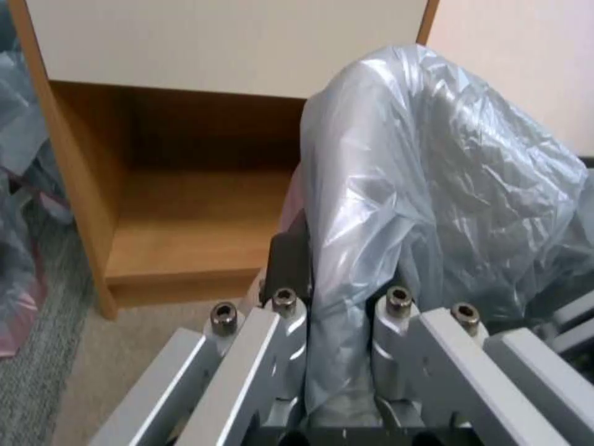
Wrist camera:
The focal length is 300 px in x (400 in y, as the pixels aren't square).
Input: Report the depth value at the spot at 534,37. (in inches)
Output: 29.2 inches or so.
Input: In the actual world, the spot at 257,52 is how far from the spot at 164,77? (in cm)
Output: 9.3 centimetres
